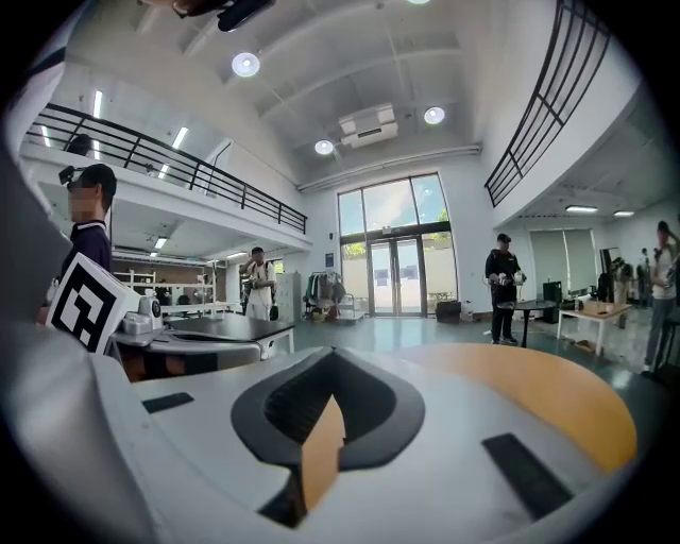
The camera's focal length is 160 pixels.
Tell me how far into the scene the point at 204,206 sits, measured from the camera. Give it in metres. Format: JSON Answer: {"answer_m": 2.30}
Depth reading at the point at 204,247? Give it in metres. Format: JSON Answer: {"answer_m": 4.12}
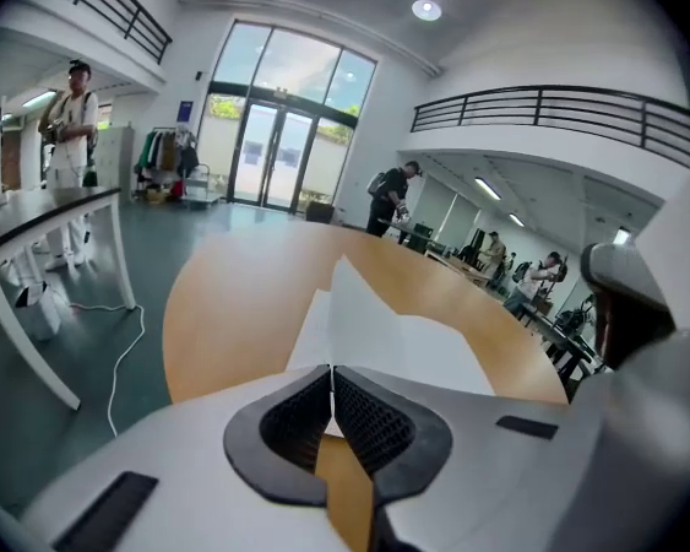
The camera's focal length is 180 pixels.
Tell me how far into the scene the point at 253,144 sits, measured from the camera. Give it in metres. Format: JSON Answer: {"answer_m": 3.13}
Depth reading at the point at 293,176? Give it in metres. Format: JSON Answer: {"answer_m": 3.77}
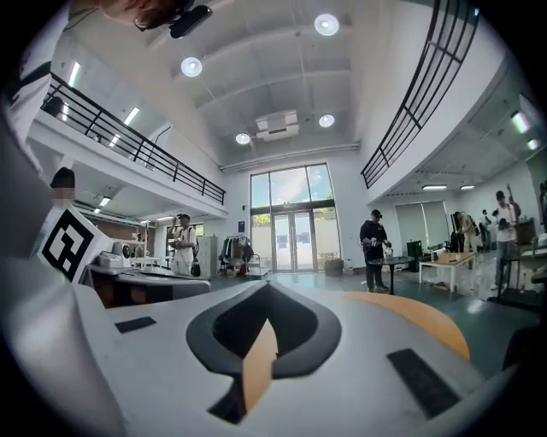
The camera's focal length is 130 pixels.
Tell me how far into the scene the point at 255,164 sits, measured from the camera. Give it in metres. Format: JSON Answer: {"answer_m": 5.06}
Depth reading at the point at 221,197? Give it in metres. Format: JSON Answer: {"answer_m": 5.27}
